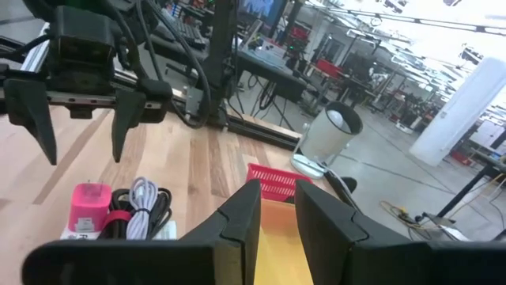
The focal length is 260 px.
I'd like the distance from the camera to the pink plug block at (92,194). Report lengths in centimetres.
26.3 centimetres.
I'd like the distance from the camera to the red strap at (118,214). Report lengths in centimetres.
27.2 centimetres.
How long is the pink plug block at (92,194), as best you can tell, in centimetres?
4.9 centimetres.
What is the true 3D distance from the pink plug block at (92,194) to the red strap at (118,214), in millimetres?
34 millimetres.
